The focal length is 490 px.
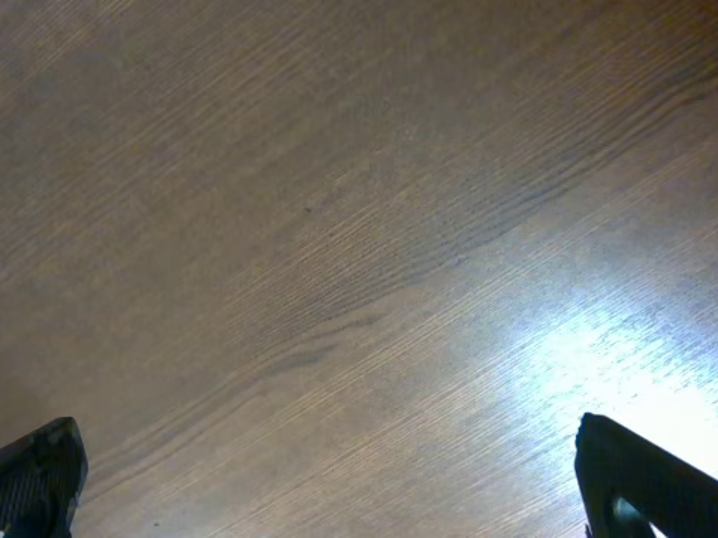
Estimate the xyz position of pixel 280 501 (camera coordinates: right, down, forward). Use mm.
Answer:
(-59, 175, 361)

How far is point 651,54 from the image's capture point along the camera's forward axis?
342 mm

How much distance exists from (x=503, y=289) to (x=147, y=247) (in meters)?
0.26

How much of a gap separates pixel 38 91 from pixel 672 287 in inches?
18.39

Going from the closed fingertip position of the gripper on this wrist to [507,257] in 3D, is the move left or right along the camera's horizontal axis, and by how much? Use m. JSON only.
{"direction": "right", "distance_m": 0.112}

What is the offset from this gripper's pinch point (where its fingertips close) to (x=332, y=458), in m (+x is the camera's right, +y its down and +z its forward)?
(-0.011, 0.106, 0.265)

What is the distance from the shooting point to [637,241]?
356 millimetres

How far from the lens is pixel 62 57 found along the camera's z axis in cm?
31.7

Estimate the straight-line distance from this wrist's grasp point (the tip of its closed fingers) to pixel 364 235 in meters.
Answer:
0.26

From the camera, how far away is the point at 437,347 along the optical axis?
0.35 m

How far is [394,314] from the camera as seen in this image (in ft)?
1.15

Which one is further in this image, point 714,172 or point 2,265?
point 714,172

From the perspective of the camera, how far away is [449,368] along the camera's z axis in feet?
1.17

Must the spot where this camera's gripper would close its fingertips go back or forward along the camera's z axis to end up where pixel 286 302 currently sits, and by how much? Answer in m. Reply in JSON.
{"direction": "forward", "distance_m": 0.250}

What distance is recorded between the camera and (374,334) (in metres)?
0.35

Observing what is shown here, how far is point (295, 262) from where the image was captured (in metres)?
0.34

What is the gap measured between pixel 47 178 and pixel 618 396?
0.44 metres

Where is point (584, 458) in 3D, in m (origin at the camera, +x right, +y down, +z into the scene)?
(0.043, 0.036, 0.097)

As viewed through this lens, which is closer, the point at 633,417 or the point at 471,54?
the point at 471,54

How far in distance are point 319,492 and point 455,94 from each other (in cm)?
30.3

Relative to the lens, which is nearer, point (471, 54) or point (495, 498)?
point (471, 54)

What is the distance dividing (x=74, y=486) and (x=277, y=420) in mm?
275

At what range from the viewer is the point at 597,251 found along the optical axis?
35.5 cm

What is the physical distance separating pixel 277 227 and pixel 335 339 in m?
0.09

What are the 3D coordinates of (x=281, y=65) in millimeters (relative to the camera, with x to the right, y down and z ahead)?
(-53, -139, 327)
